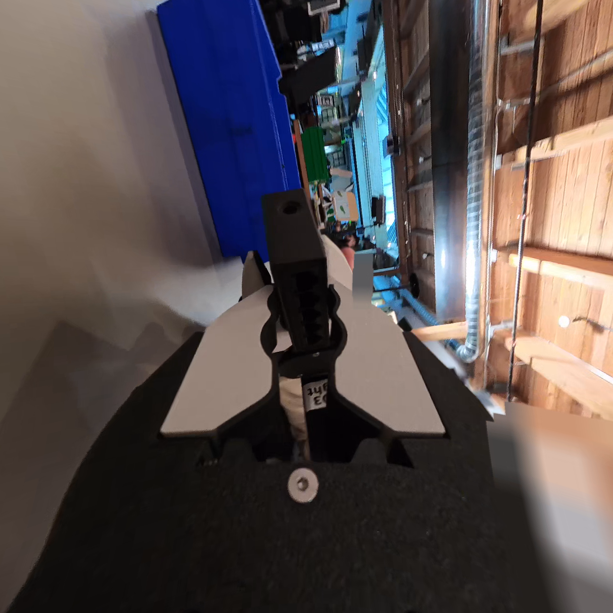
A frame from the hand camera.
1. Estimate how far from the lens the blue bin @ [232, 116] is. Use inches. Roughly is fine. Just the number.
11
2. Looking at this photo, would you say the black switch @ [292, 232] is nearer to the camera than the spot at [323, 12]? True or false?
True.
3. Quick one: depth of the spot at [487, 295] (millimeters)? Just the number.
3682
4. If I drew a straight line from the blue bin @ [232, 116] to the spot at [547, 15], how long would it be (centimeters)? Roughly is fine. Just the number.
426
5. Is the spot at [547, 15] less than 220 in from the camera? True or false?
True.
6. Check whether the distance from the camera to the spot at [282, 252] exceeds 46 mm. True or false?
True.
